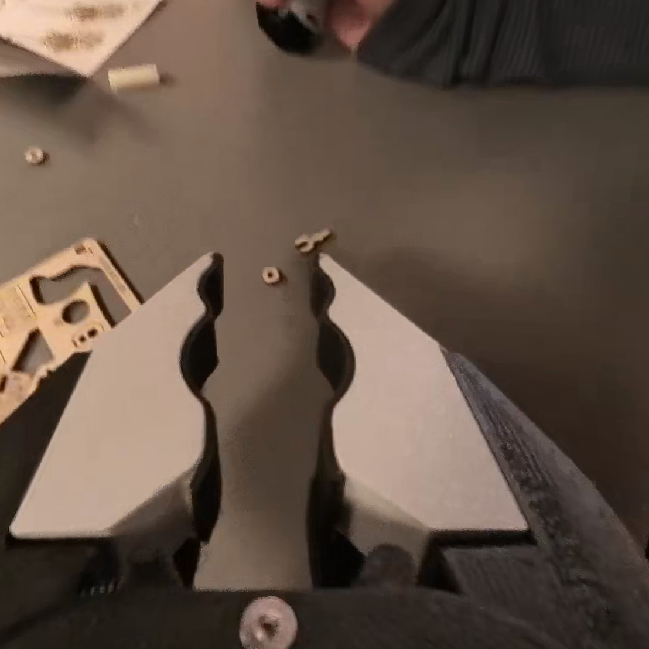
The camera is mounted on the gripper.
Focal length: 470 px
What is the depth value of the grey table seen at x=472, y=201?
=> Roughly 22.7 cm.
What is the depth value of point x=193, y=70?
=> Roughly 26.2 cm.
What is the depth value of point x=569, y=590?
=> Roughly 6.2 cm.
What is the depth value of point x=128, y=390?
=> Roughly 8.2 cm.
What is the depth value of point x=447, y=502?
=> Roughly 7.1 cm.
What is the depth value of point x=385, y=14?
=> Roughly 23.8 cm.
